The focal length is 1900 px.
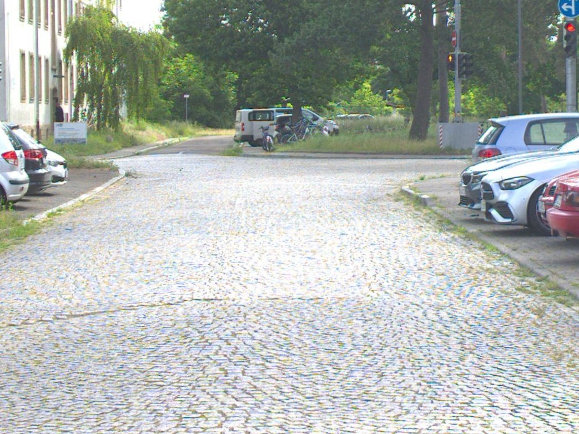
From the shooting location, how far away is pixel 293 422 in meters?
9.17

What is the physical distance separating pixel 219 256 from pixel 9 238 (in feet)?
15.8

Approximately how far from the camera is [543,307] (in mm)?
15366

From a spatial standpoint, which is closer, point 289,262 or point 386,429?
point 386,429

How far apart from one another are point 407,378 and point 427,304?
13.3 ft

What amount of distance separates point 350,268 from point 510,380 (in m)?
7.48

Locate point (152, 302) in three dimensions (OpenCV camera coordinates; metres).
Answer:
(-1.08, 0.67, 15.09)

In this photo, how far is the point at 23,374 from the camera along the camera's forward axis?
11.2m

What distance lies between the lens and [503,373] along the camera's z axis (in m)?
11.2

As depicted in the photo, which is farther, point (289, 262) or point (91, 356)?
point (289, 262)

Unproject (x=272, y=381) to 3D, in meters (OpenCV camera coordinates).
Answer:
(-0.09, 0.91, 10.63)

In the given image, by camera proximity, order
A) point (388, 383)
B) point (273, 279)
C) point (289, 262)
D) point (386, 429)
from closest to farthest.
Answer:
point (386, 429) → point (388, 383) → point (273, 279) → point (289, 262)

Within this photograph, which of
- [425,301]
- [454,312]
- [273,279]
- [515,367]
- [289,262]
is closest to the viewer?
[515,367]

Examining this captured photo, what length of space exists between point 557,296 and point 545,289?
630 millimetres

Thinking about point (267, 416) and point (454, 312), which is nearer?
point (267, 416)

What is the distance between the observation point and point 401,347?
12314mm

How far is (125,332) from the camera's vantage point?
13.1 m

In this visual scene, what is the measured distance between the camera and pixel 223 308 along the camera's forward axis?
14.6 metres

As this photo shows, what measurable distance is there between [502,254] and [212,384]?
1101 centimetres

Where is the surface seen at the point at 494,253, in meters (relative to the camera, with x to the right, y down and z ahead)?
(2.30, 0.42, 21.38)

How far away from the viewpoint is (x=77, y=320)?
559 inches

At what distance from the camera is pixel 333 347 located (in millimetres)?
12212

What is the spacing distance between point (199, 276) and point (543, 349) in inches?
216
